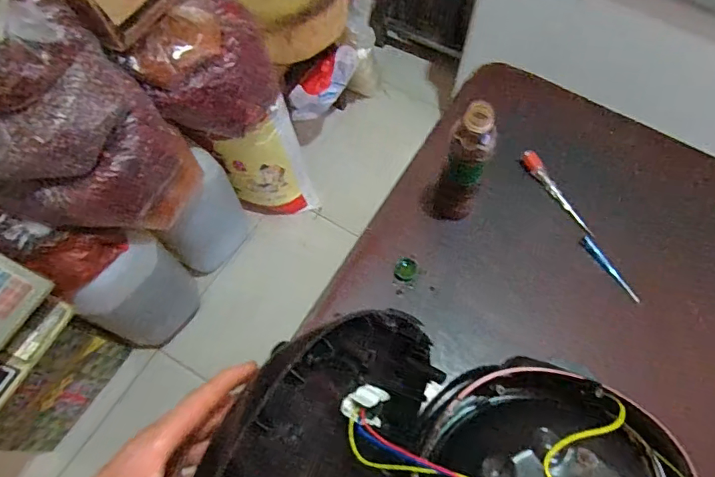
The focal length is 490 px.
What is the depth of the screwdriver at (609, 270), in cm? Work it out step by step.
Opposite edges: (582, 237), (637, 303)
Real span parallel to the image plane ~ 12.4 cm
Span in pixels = sqrt((637 - 582)**2 + (303 - 237)**2) = 86 px
Distance from the camera = focal length * real span / span in pixels = 490 * 12.4 / 86 = 70.7 cm
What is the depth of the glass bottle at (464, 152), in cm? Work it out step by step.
Opposite edges: (485, 100), (448, 219)
Real span parallel to the image plane ~ 16.4 cm
Span in pixels = sqrt((485 - 448)**2 + (219 - 100)**2) = 125 px
Distance from the camera = focal length * real span / span in pixels = 490 * 16.4 / 125 = 64.3 cm
